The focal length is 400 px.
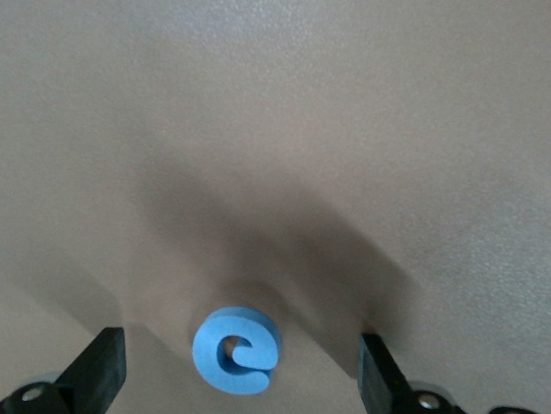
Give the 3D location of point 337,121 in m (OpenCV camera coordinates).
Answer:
(0.020, -0.028, 0.128)

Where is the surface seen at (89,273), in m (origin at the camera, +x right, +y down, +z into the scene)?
(-0.072, 0.026, 0.150)

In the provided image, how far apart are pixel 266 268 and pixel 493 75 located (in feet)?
0.314

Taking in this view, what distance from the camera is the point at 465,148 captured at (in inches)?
4.96

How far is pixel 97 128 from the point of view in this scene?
137mm

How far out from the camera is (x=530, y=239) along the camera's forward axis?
0.130 meters

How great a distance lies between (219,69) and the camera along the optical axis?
12.8cm

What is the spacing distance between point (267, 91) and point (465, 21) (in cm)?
6.3

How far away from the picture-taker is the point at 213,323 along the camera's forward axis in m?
0.142

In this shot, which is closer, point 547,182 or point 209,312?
point 547,182

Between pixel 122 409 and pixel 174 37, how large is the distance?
0.148 m

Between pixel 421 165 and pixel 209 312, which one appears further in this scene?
pixel 209 312

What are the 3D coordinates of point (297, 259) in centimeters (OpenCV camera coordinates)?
(0.8, 1.9, 14.0)

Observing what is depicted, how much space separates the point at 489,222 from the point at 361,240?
0.137ft

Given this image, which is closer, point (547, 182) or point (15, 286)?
point (547, 182)

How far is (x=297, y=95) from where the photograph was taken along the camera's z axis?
0.418 feet

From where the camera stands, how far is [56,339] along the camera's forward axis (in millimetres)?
159

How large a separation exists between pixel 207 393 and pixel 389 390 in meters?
0.077

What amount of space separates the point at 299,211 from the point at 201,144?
4.0 cm

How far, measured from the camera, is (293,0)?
0.397 feet

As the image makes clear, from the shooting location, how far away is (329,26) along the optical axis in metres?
0.122
